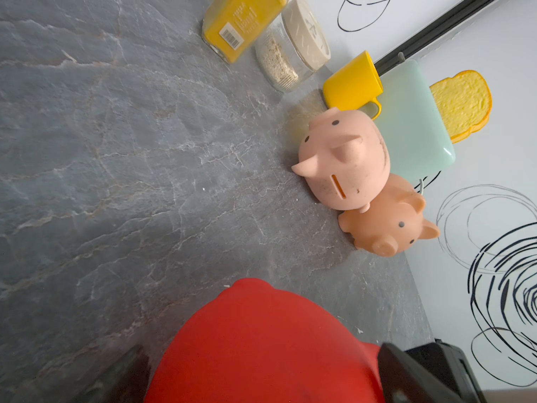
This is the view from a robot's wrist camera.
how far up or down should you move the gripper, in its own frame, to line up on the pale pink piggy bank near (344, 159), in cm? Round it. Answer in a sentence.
The gripper should go 2 centimetres up.
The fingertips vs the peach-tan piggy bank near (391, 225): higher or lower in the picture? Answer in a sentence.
The fingertips are lower in the picture.
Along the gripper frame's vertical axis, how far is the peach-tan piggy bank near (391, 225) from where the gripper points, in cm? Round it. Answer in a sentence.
Move the gripper 6 centimetres down.
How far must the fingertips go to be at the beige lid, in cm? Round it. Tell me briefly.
Close to 31 centimetres.
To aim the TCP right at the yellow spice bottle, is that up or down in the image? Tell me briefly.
Needs to go up.
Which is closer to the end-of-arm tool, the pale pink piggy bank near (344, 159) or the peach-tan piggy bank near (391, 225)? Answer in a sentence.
It would be the pale pink piggy bank.
